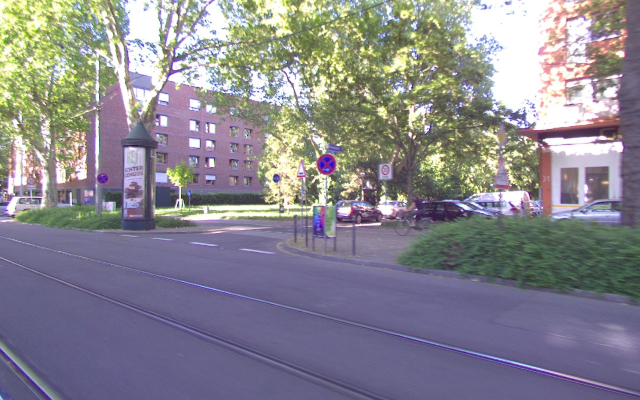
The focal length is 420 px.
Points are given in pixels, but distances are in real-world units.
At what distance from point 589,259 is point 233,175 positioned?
75.2 m

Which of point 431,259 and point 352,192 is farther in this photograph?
point 352,192

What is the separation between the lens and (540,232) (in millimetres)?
8296

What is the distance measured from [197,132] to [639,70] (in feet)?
237

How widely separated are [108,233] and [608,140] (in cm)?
2333

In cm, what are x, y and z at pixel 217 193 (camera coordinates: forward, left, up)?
(7652, 1836, 111)

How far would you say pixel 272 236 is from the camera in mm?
18721

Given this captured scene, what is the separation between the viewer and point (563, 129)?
19082mm

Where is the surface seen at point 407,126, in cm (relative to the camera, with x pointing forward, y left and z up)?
(2288, -479, 392)

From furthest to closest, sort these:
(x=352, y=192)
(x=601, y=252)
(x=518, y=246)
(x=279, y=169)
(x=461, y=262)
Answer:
(x=352, y=192)
(x=279, y=169)
(x=461, y=262)
(x=518, y=246)
(x=601, y=252)

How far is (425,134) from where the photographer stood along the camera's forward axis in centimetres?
2023

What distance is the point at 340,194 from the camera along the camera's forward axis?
3085 inches

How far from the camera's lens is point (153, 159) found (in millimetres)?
21594

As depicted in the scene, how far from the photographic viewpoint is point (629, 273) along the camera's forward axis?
6.56m

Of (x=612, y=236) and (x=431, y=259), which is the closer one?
(x=612, y=236)

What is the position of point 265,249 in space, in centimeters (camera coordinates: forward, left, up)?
(1366, 172, -155)

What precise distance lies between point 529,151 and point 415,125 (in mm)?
29382

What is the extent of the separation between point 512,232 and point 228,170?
72971 mm

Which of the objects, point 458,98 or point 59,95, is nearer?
point 458,98

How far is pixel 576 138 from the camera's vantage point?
18.9m

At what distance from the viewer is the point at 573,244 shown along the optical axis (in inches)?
290

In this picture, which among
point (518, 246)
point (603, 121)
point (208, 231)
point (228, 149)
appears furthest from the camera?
point (228, 149)

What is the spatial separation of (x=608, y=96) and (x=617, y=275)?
50.2 ft
